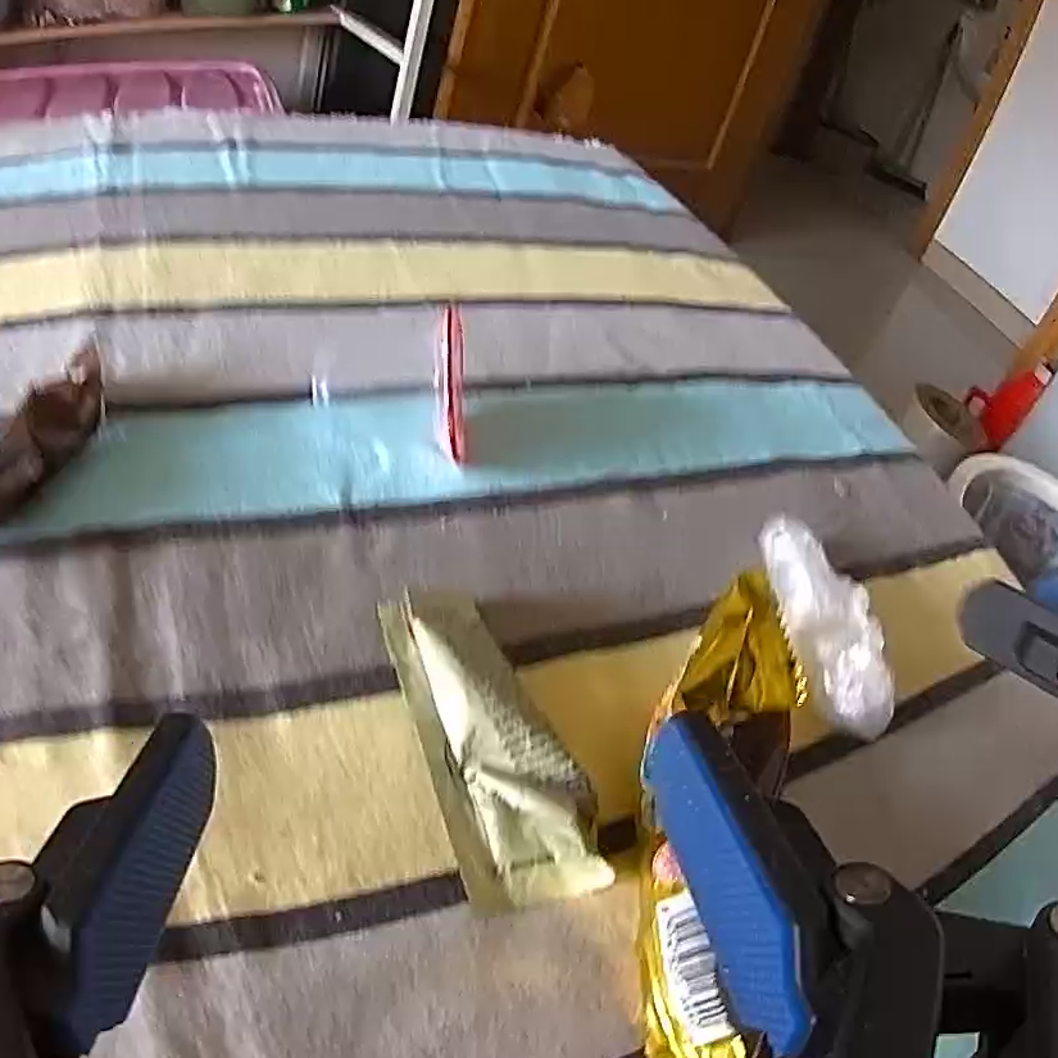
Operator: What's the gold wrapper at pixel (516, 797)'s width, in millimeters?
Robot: 28
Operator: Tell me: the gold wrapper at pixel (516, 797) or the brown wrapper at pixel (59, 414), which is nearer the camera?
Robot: gold wrapper
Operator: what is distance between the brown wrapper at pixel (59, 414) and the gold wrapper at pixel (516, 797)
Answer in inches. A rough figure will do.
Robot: 6
